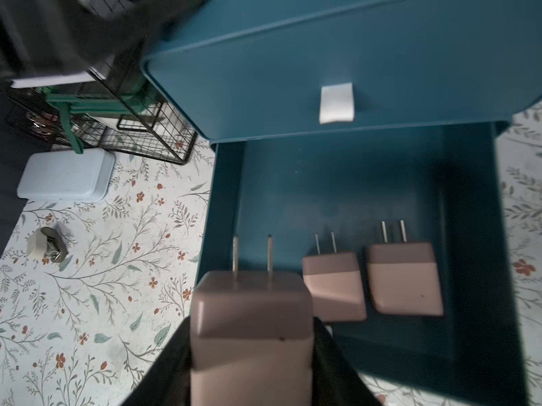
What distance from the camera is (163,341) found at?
0.955ft

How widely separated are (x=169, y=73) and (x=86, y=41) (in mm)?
48

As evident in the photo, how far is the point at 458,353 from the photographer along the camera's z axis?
167mm

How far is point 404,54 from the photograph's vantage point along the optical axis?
10.0 cm

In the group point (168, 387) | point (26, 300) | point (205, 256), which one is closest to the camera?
point (168, 387)

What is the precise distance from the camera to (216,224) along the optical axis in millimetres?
190

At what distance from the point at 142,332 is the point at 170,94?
12.04 inches

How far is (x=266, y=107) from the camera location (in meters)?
0.13

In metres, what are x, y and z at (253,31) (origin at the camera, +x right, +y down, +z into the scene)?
(-0.008, -0.067, 0.094)

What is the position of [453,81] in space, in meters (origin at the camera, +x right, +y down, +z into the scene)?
(0.084, -0.053, 0.111)

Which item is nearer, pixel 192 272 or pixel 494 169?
pixel 494 169

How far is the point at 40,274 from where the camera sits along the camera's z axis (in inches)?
14.58

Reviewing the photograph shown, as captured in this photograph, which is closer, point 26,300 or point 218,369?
point 218,369

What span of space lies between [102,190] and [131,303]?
0.621 ft

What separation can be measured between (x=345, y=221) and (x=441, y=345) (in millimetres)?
104

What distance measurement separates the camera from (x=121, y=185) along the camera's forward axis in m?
0.38

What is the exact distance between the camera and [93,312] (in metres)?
0.33

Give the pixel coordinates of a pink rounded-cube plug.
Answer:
[251, 309]
